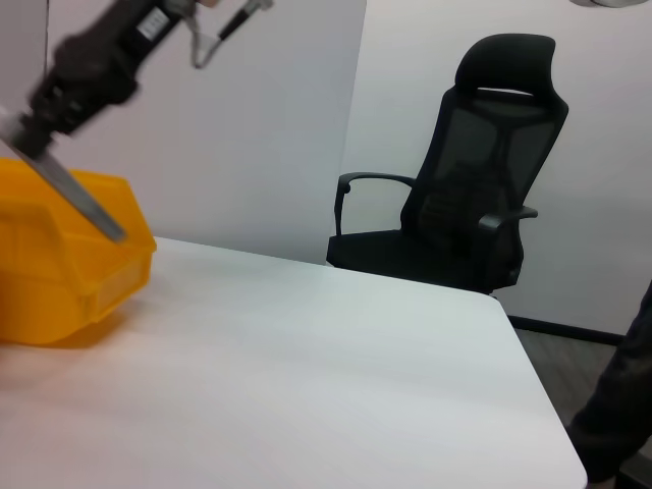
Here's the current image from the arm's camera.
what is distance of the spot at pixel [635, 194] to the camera Close to 270.3 centimetres.
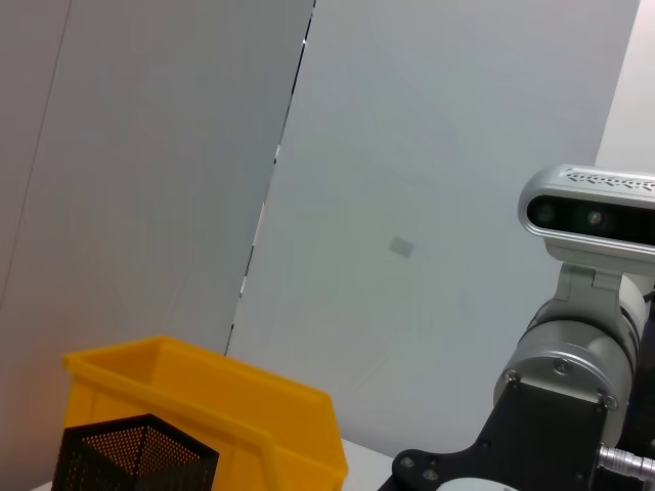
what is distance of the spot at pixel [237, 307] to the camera Close to 86.8 centimetres.
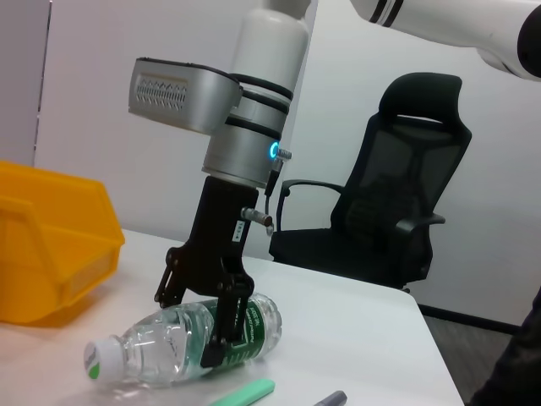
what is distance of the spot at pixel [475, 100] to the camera Close to 260.2 centimetres.
